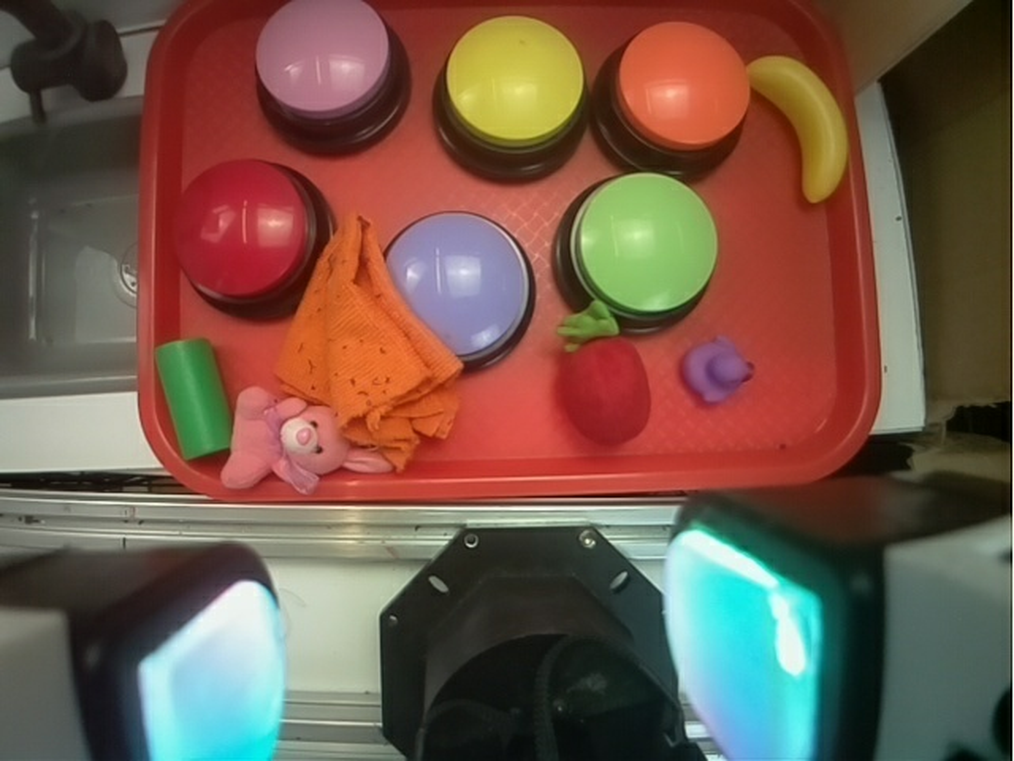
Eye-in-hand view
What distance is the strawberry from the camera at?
About 25.1 cm.

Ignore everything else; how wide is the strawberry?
About 4.5 cm across.

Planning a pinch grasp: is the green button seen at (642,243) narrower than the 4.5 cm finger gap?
nope

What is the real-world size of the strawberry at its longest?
It comes to about 6.8 cm.

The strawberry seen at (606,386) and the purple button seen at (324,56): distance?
22.2 cm or so.

